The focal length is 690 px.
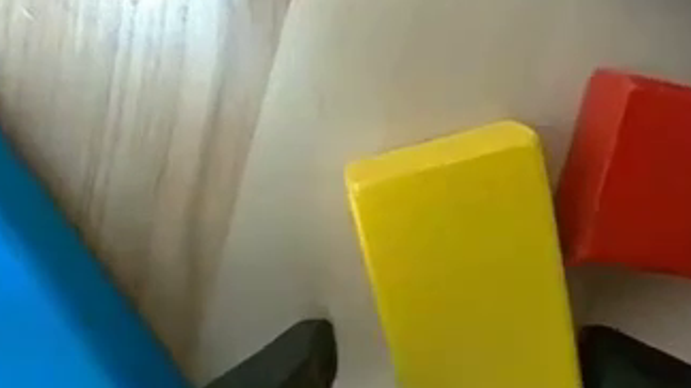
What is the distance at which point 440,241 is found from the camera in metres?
0.079

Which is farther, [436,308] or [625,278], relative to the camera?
[625,278]

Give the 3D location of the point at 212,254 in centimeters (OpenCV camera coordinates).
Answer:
(-1.9, 0.9, 9.8)

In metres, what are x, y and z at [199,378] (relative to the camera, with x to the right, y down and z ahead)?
(-0.022, 0.028, 0.105)

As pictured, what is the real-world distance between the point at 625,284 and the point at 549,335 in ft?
0.087

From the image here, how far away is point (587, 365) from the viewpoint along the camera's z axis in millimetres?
92

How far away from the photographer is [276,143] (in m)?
0.094

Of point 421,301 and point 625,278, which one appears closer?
point 421,301

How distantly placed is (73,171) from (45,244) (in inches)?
0.42

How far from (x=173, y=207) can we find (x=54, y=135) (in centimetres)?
1.8

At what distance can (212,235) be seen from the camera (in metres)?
0.097

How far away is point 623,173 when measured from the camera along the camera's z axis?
0.275 feet

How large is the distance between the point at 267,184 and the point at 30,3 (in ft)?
0.119

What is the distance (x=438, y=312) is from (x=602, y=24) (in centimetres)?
4.3

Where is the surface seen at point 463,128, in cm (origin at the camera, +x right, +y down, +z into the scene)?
(1.6, -0.9, 9.3)

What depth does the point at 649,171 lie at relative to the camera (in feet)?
0.275

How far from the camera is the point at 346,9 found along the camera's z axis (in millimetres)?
89

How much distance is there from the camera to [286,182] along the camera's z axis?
0.095 meters

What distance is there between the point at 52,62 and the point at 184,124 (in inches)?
0.70

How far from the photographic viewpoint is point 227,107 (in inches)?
3.63
